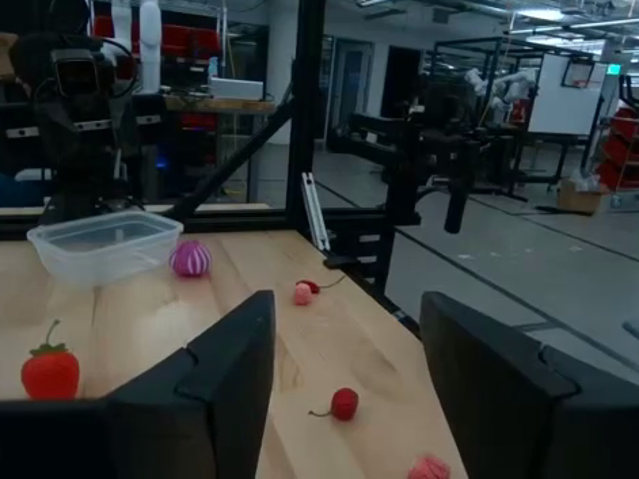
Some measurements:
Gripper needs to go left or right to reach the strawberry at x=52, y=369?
I'm going with left.
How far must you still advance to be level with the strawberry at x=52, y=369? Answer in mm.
About 188 mm along the axis.
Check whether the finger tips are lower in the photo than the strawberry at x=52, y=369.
No.
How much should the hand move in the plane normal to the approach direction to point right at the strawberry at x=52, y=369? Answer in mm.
It's 213 mm to the left and 157 mm down in the gripper's frame.
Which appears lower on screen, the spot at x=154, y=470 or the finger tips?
In the image, the spot at x=154, y=470 appears lower than the finger tips.
